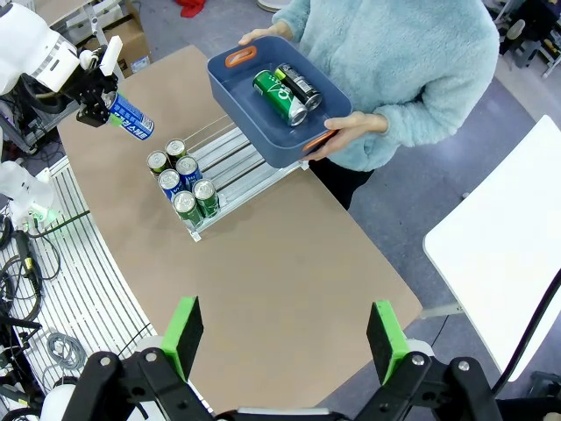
<question>open gripper how much for the green can located at (x=269, y=87)? (Unit: m) Digits only.</question>
<answer>0.051</answer>
